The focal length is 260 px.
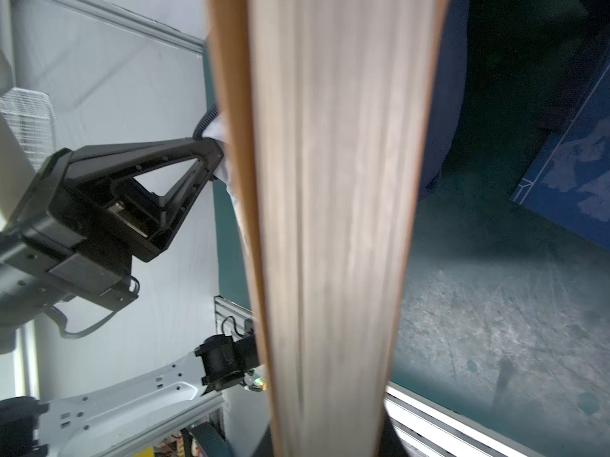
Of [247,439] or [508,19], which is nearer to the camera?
[247,439]

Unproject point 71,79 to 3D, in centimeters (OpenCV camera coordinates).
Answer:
(-53.1, -32.2, 62.3)

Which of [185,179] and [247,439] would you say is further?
[185,179]

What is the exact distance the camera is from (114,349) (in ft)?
2.258

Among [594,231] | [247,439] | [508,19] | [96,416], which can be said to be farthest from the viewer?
[96,416]

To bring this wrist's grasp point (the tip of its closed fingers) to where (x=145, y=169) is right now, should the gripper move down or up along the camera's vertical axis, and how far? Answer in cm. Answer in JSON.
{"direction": "up", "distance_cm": 8.3}

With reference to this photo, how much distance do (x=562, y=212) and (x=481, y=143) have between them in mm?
86

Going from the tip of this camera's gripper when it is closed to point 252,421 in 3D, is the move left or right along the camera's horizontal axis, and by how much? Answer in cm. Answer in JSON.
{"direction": "left", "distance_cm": 1.9}

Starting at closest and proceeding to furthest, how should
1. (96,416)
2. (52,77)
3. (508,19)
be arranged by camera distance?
1. (508,19)
2. (96,416)
3. (52,77)

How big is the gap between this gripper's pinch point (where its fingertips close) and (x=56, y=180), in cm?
16.0

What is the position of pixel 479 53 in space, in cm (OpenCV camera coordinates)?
(16.8, -15.8, 23.1)

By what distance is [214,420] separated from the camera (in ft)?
2.791

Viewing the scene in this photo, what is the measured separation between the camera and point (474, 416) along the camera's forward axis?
257mm

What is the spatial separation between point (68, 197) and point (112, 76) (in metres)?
0.715

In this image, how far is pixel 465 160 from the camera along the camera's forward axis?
247 millimetres

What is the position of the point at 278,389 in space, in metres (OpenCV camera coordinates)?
(-0.006, 0.036, 0.063)

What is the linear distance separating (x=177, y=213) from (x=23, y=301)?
0.106 m

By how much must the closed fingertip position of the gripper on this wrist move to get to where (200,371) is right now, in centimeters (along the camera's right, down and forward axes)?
(-18.6, 18.5, 37.2)

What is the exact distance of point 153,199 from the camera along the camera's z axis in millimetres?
183

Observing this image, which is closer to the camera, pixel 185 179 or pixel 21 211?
pixel 21 211

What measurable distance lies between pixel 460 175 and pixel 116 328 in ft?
2.688

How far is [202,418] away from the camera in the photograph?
837 mm

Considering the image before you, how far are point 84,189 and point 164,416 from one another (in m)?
0.768

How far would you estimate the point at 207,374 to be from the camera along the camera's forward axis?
0.473m

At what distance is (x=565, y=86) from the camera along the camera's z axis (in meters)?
0.187

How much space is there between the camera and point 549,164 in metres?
0.197

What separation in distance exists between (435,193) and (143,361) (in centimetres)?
82.3
